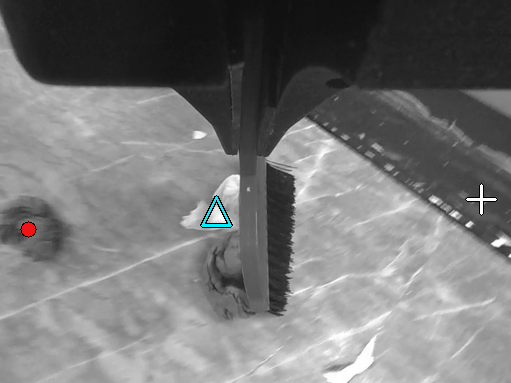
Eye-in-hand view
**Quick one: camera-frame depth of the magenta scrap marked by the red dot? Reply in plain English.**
Somewhere near 19.8 centimetres.

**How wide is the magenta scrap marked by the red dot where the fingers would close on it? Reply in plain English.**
About 3.9 centimetres, judging by the image.

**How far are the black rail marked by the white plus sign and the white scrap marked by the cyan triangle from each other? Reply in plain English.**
Close to 18.5 centimetres.

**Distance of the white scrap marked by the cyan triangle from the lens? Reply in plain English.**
It's 22.0 centimetres away.

